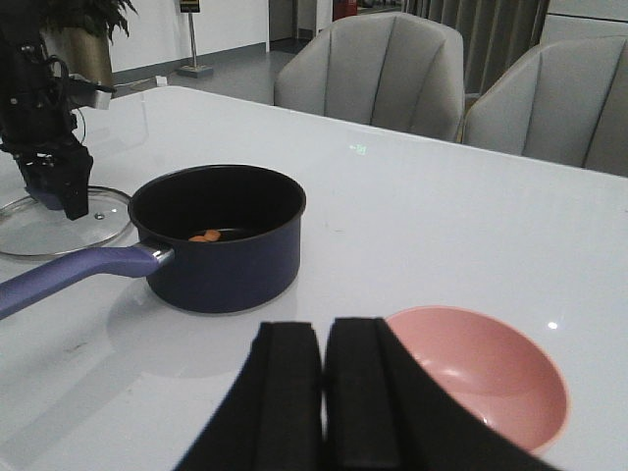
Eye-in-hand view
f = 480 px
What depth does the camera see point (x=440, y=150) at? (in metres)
I'd estimate 0.851m.

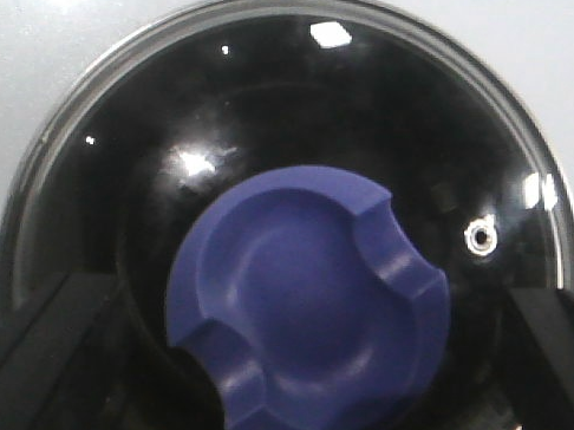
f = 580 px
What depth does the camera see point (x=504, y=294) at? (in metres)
I'd estimate 0.102m.

